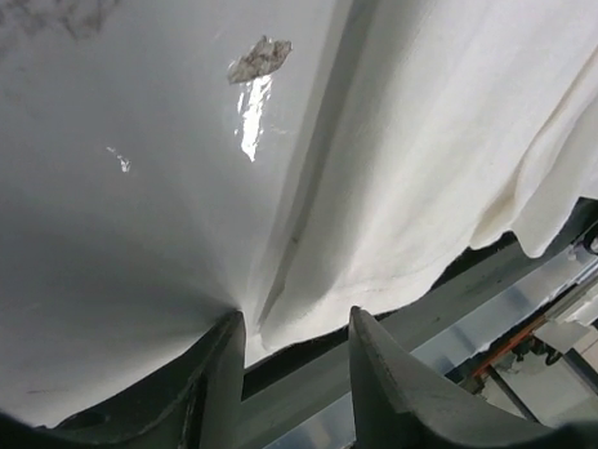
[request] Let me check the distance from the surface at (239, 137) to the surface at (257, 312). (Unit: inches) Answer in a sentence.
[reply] The 3D distance between the surface at (239, 137) and the surface at (257, 312) comes to 3.1 in.
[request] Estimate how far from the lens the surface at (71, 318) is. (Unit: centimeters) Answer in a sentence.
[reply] From where the picture was taken, the surface at (71, 318) is about 10.0 cm away.
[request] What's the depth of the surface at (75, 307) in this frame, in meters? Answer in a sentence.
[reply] Along the camera's viewing axis, the surface at (75, 307) is 0.098 m out.
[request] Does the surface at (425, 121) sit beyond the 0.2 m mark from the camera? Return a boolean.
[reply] False
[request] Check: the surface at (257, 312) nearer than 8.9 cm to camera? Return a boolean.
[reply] False
